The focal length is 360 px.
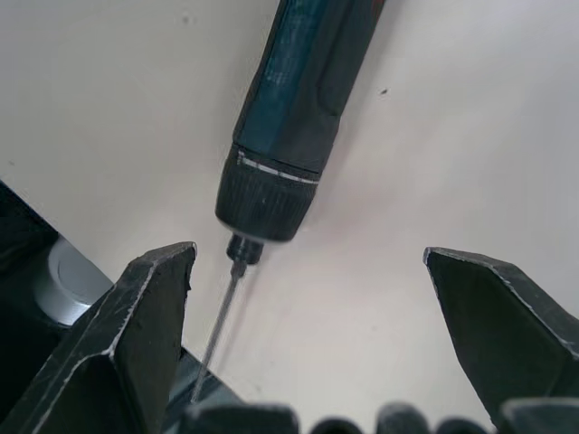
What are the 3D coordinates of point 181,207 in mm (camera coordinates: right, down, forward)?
(-55, -5, 175)

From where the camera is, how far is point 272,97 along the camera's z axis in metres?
0.13

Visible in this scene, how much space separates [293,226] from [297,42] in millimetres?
69

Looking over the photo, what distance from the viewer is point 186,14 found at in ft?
0.50

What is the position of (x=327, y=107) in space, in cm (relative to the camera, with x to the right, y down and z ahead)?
(1.3, -4.1, 13.1)

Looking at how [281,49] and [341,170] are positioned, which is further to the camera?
[341,170]

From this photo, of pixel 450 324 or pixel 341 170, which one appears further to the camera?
pixel 341 170

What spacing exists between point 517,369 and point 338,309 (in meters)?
0.11

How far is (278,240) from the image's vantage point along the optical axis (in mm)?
146

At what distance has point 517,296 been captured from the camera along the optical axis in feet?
0.22

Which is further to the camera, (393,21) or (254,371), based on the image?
(254,371)

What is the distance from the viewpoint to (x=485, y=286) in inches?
3.01

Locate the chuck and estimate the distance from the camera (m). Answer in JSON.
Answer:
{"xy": [244, 249], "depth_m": 0.151}

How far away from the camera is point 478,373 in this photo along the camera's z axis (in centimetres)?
8.2

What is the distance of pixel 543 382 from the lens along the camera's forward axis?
0.06 meters

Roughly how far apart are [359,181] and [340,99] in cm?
4.2

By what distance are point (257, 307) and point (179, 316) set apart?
0.10 m

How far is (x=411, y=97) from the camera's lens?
150 millimetres
